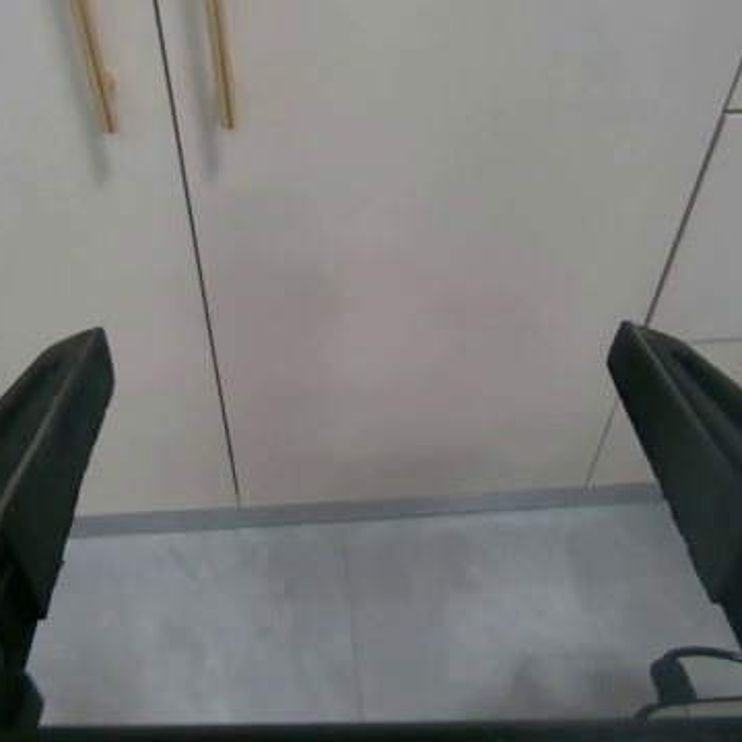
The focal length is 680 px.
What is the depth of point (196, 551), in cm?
85.9
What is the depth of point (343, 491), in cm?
77.8
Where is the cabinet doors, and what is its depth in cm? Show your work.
Position in the image: (442, 246)
Edges: (205, 252), (666, 252)
Apparent span = 666 - 205 = 461 px
Actual span ≈ 38.7 cm
Distance = focal length * actual span / apparent span = 680 * 38.7 / 461 = 57.1 cm
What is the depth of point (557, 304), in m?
0.60
